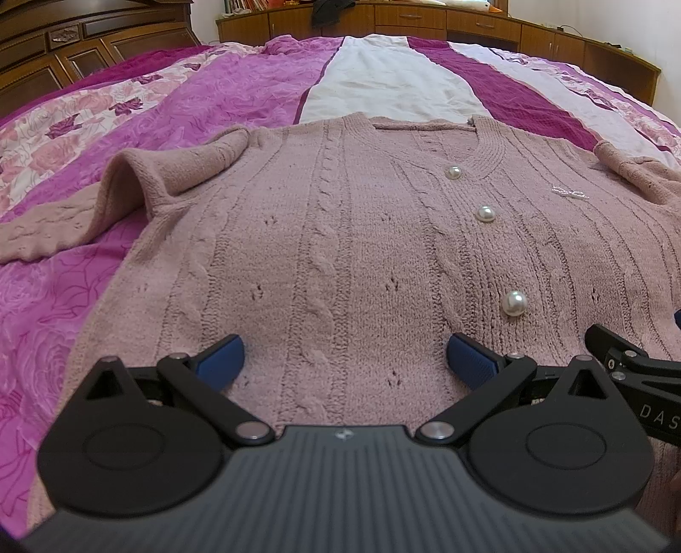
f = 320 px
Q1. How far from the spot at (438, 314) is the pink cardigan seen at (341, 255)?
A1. That's roughly 6.0 centimeters.

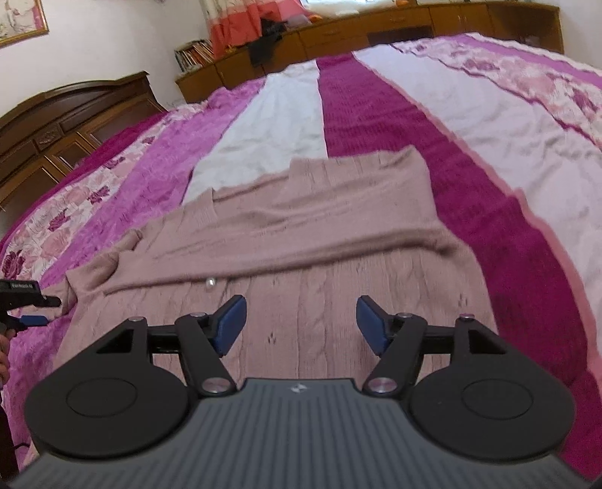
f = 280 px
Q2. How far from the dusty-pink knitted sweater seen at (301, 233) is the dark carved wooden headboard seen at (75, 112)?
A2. That's roughly 157.2 centimeters.

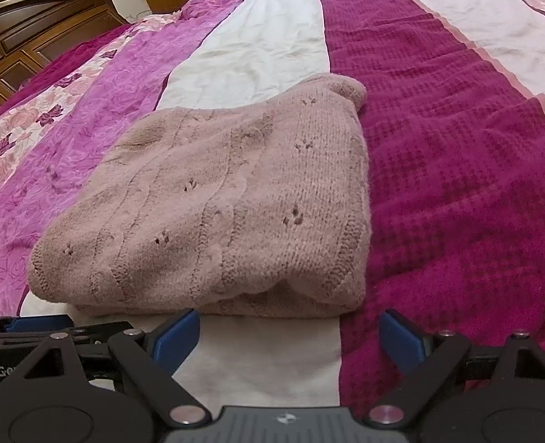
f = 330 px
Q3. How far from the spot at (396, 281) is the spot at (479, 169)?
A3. That's roughly 9.1 centimeters.

